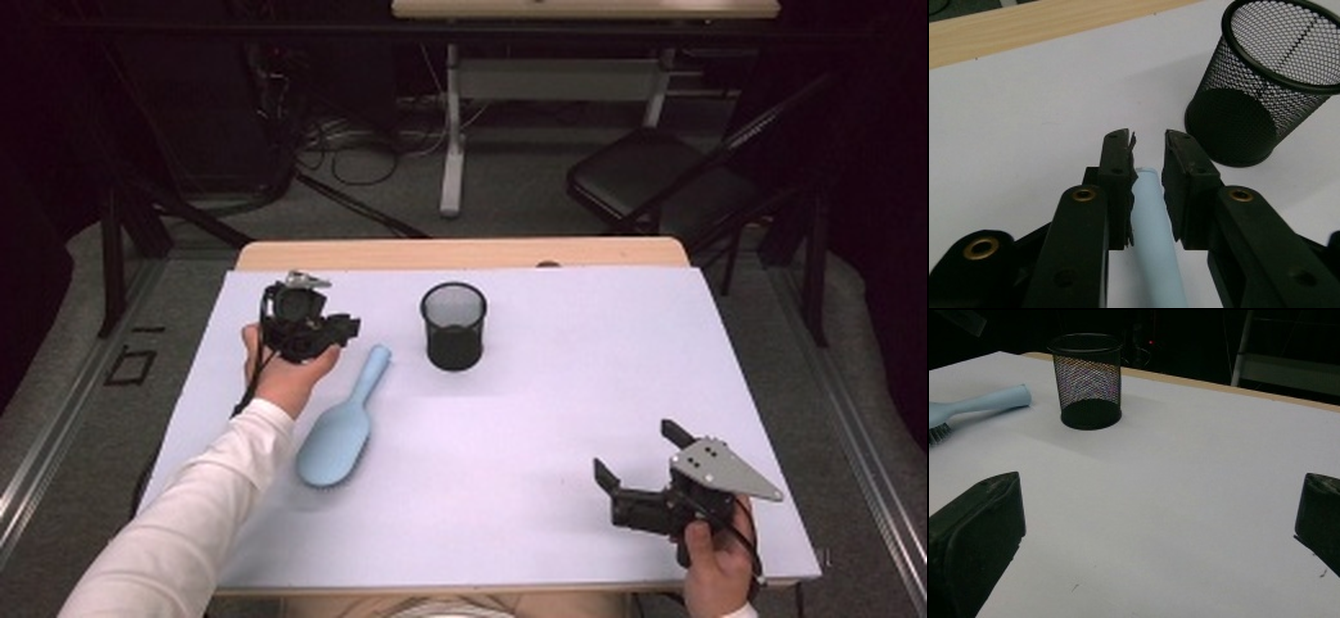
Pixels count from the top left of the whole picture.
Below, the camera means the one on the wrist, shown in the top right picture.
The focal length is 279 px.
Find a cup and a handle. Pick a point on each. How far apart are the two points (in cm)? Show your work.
Cup: pixel (1268, 97), depth ≈ 16.3 cm
Handle: pixel (1155, 256), depth ≈ 17.0 cm
Offset in the image plane ≈ 11.6 cm
Depth offset = 17.0 - 16.3 = 0.7 cm
Distance = √(offset in the image plane² + depth offset²) = √(11.6² + 0.7²) = 11.6 cm
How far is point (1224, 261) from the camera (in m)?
0.074
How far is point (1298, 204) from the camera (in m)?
0.222
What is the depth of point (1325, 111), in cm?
27.3
